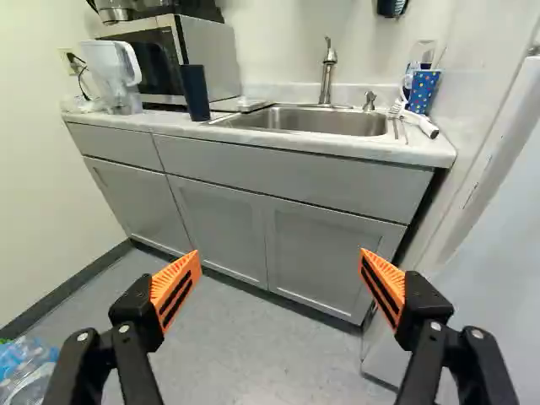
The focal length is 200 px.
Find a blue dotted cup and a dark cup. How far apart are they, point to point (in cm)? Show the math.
Blue dotted cup: pixel (424, 79), depth: about 68.1 cm
Dark cup: pixel (191, 73), depth: about 64.1 cm
Offset in the image plane: about 78.2 cm
Depth offset = 68.1 - 64.1 = 4.0 cm
Distance = sqrt(offset in the image plane^2 + depth offset^2) = sqrt(78.2^2 + 4.0^2) = 78.3 cm
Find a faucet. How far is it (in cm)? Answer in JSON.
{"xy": [369, 96], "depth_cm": 80.5}
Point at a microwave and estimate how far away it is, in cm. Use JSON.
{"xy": [167, 41], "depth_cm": 72.7}
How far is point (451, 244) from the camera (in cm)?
38.2
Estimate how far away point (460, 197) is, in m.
0.36
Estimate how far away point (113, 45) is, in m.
0.68
